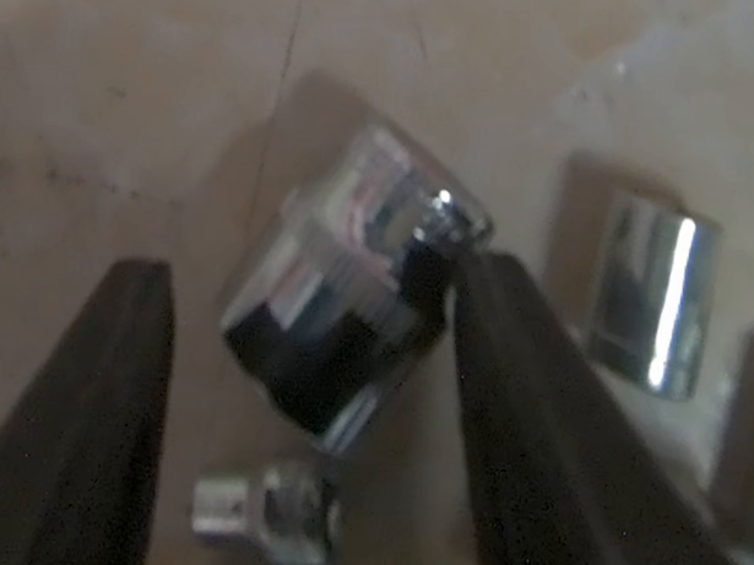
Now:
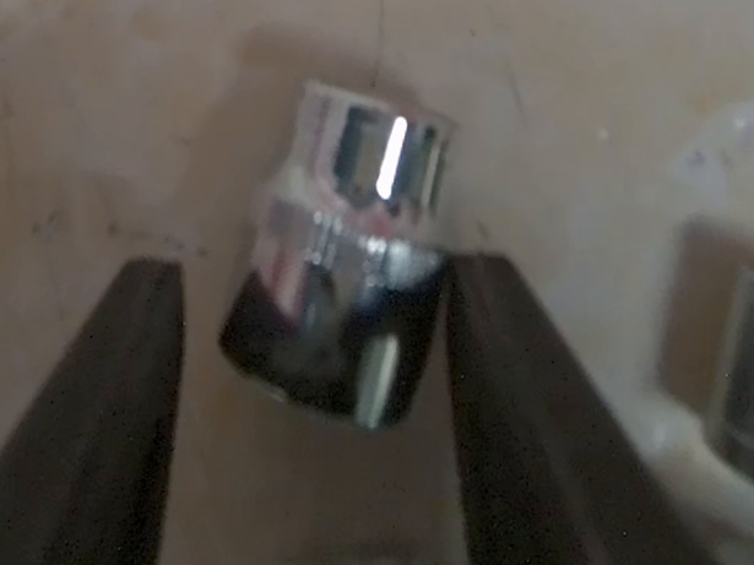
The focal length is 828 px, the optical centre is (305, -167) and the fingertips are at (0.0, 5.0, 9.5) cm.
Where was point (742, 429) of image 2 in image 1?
[612, 331]
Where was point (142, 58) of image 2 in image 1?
[82, 17]
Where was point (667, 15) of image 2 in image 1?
out of view
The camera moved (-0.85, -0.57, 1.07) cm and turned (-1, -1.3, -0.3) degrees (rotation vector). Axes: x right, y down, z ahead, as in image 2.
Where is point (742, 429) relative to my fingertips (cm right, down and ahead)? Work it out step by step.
Same point in image 1: (612, 331)
Lens distortion: small
Corrected for the turn = (612, 331) rotated by (1, 1.3, 0.3) degrees = (628, 317)
Shift in x = 628 - 742 = -114 px
Pixels from centre = 628 - 305 = 323 px
Depth = (focal length * move right - pixels from centre * move ahead) / shift = (828 * (-0.85) - 323 * 1.07) / (-114) = (-703.8 - 345.61) / (-114) = -1049.41 / (-114) = 9.2 cm
Right of the camera ~ 4.9 cm
Down from the camera ~ 6.2 cm
Offset = (right, down, depth) - fingertips = (4.9, 6.2, 9.2) - (0.0, 5.0, 9.5) = (4.9, 1.2, -0.3) cm
Between the fingers? maybe
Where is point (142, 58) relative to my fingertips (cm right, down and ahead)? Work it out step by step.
Same point in image 1: (82, 17)
Lens distortion: small
Corrected for the turn = (82, 17) rotated by (1, 1.3, 0.3) degrees = (102, 0)
Shift in y = 0 - 58 = -58 px
Pixels from centre = 0 - (-167) = 167 px
Depth = (focal length * move down - pixels from centre * move ahead) / shift = (828 * (-0.57) - 167 * 1.07) / (-58) = (-471.96 - 178.69) / (-58) = -650.65 / (-58) = 11.2 cm
Right of the camera = (x - centre x) * depth / focal length = (142 - 305) * 11.2 / 828 = -2.2 cm
Down from the camera = (y - centre y) * depth / focal length = (58 - (-167)) * 11.2 / 828 = 3.0 cm
Offset = (right, down, depth) - fingertips = (-2.2, 3.0, 11.2) - (0.0, 5.0, 9.5) = (-2.2, -2.0, 1.7) cm
Between the fingers? no
